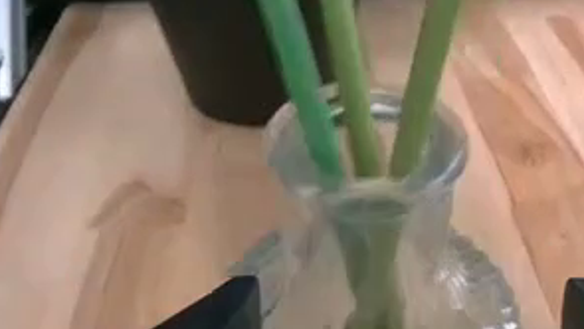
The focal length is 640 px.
Report the depth value at the surface at (198, 18). Measure in mm.
279

I'd like to know the distance between the surface at (507, 48) and the surface at (200, 316). Measure in mm.
318

Based on this photo, what's the distance between the surface at (218, 217) and the surface at (198, 18) (mm)?
83

How far does the camera sit from the surface at (119, 113) (mm)?
331

Depth-wise, the surface at (200, 316) or the surface at (214, 76): which comes first?
surface at (200, 316)

What depth does the camera see the surface at (507, 48) at (mm)?
363

What's farther from the viewpoint: the surface at (218, 217) or the surface at (454, 106)?
surface at (454, 106)

